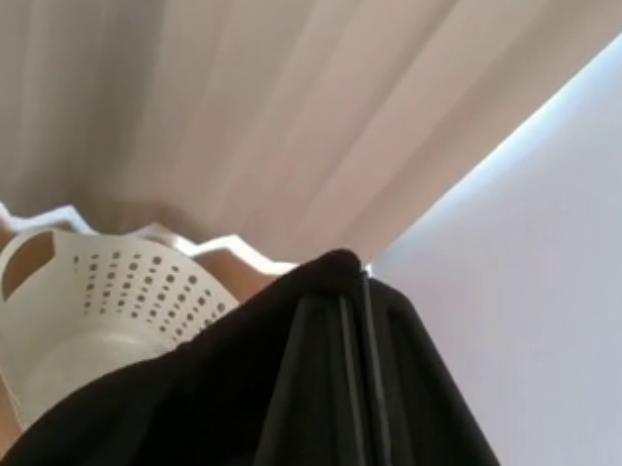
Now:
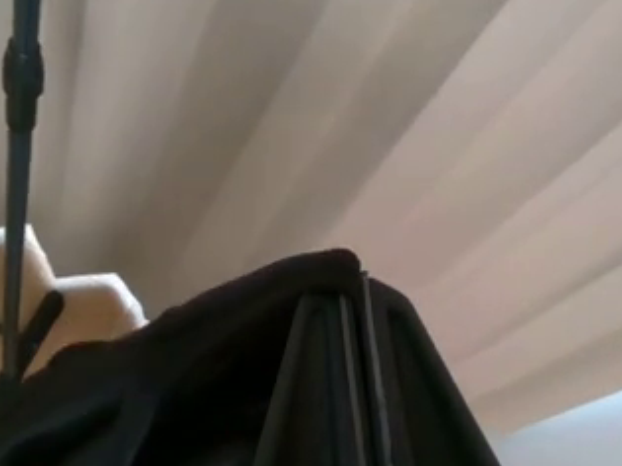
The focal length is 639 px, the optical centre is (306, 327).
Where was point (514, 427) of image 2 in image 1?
[396, 236]
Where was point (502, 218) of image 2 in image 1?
[308, 0]
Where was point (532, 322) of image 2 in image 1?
[375, 115]
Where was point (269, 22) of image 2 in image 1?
out of view
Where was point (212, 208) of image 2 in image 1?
[24, 67]
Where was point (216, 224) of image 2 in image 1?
[36, 86]
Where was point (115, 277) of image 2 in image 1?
out of view
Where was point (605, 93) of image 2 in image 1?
out of view
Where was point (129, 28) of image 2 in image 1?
out of view
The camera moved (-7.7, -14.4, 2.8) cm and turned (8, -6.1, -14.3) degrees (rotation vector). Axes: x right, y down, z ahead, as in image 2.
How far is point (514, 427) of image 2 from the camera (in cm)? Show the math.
In image 1: (396, 236)
Lens distortion: small
Corrected for the turn = (396, 236) rotated by (-8, 6.1, 14.3) degrees = (474, 358)
Disparity in y = 358 - 427 = -69 px
Pixels from centre = 358 - 327 = 31 px
Depth = (focal length · move down - pixels from centre · move ahead) / disparity = (639 · (-14.4) - 31 · 2.8) / (-69) = (-9201.6 - 86.8) / (-69) = -9288.4 / (-69) = 134.6 cm
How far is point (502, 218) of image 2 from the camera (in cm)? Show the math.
In image 1: (308, 0)
Lens distortion: small
Corrected for the turn = (308, 0) rotated by (-8, 6.1, 14.3) degrees = (440, 120)
Disparity in y = 120 - 218 = -98 px
Pixels from centre = 120 - 327 = -207 px
Depth = (focal length · move down - pixels from centre · move ahead) / disparity = (639 · (-14.4) - (-207) · 2.8) / (-98) = (-9201.6 - (-579.6)) / (-98) = -8622 / (-98) = 88.0 cm
